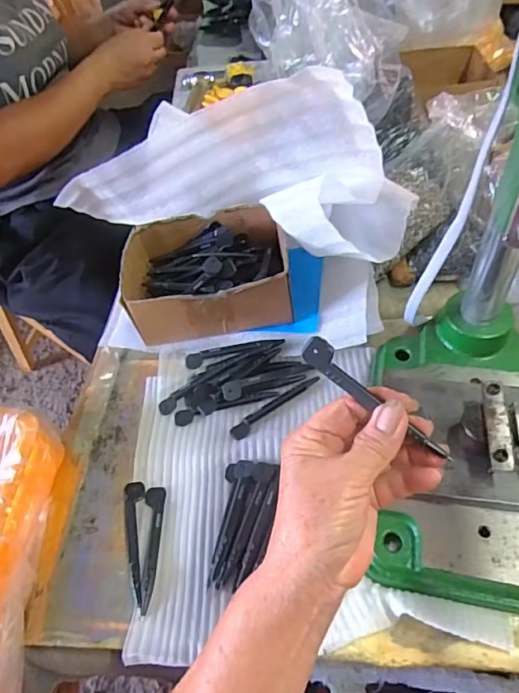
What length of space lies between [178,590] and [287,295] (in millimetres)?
266

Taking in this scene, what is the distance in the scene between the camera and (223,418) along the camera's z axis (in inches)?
18.26

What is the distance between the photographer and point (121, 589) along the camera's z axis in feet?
1.256

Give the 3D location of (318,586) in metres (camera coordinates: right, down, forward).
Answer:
(0.030, 0.120, 0.253)

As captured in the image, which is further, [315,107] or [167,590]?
[315,107]

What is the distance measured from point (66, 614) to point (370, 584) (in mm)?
227

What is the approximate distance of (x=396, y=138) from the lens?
1.830 ft

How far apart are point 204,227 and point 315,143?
0.146m

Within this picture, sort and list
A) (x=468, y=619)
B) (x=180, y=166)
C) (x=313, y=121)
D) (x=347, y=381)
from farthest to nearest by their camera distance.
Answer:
(x=180, y=166) > (x=313, y=121) > (x=468, y=619) > (x=347, y=381)

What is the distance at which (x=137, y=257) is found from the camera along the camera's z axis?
537 mm

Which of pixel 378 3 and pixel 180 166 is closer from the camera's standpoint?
pixel 180 166

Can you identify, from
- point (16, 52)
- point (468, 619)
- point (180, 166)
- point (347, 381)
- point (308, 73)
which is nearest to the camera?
point (347, 381)

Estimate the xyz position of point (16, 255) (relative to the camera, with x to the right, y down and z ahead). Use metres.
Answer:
(-0.370, -0.138, 0.768)

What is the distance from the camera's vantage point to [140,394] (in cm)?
48.9

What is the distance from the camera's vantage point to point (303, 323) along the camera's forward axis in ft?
1.664

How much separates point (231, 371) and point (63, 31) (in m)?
0.637

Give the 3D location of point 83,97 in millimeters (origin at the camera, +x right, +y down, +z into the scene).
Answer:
(-250, -353, 715)

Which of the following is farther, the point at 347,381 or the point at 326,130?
the point at 326,130

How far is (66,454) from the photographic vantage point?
465 mm

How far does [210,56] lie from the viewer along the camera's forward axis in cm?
87.8

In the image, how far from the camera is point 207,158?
50.6 cm

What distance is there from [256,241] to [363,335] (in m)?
0.171

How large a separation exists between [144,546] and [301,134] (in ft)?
1.255
